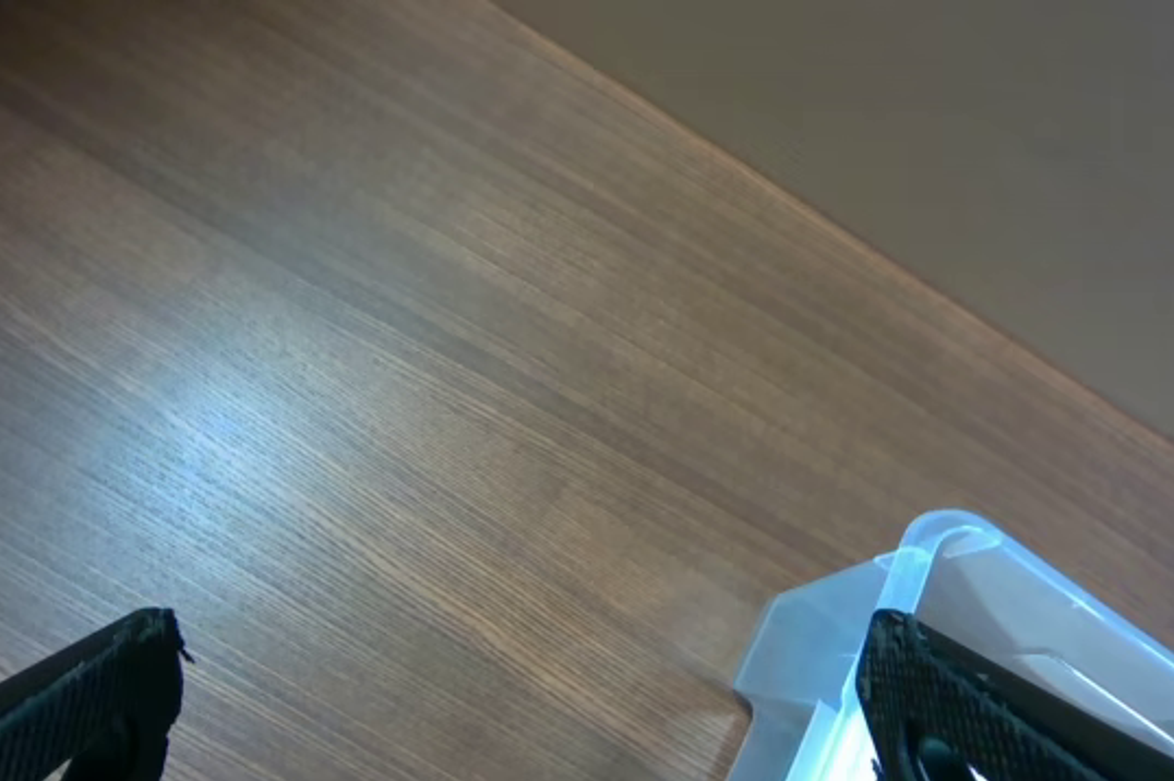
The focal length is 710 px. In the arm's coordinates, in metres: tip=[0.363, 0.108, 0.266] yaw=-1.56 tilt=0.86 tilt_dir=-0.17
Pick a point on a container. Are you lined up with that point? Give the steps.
Container: at (956, 577)
Going straight down, the gripper lands at: (408, 668)
Offset right in the image ≈ 0.228 m
Offset up in the image ≈ 0.038 m
Image right, in the arm's axes = (cos(yaw), sin(yaw)) = (cos(-1.56), sin(-1.56)) = (0.011, -1.000)
Image up, in the arm's axes = (-sin(yaw), cos(yaw)) = (1.000, 0.011)
Move = offset right × image right + offset up × image up = 0.228 × (0.011, -1.000) + 0.038 × (1.000, 0.011) = (0.041, -0.228) m
Target = tip + move = (0.363, 0.108) + (0.041, -0.228) = (0.404, -0.120) m
Length of the move = √(0.041² + (-0.228)²) = 0.232 m
Lined up (within 0.02 m)? 0.232 ≥ 0.02, so no
